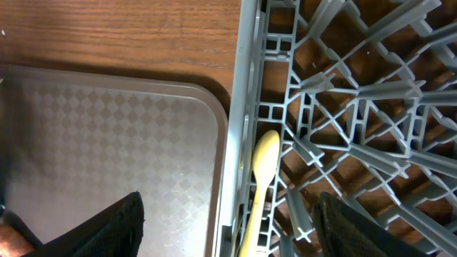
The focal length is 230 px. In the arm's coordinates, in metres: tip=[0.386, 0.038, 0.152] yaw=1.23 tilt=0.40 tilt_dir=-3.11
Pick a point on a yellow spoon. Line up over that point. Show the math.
Yellow spoon: at (265, 155)
Spot straight below the gripper: (240, 174)
Offset right in the picture ≈ 0.017 m
Offset up in the picture ≈ 0.002 m
Picture right, in the arm's axes = (cos(yaw), sin(yaw)) = (cos(1.23), sin(1.23)) = (0.334, 0.942)
Picture up, in the arm's axes = (-sin(yaw), cos(yaw)) = (-0.942, 0.334)
Move = offset right * picture right + offset up * picture up = 0.017 * (0.334, 0.942) + 0.002 * (-0.942, 0.334) = (0.004, 0.017) m
Target = tip + move = (0.386, 0.038) + (0.004, 0.017) = (0.390, 0.055) m
Distance to move = sqrt(0.004^2 + 0.017^2) = 0.017 m
Already lined up (within 0.02 m)? 0.017 < 0.02, so yes
